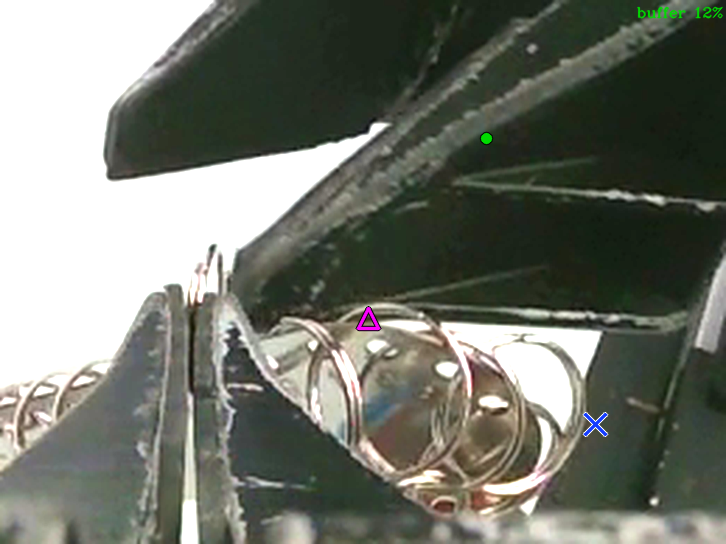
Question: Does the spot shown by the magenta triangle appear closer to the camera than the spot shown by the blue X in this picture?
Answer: yes

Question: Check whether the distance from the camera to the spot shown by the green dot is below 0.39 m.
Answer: yes

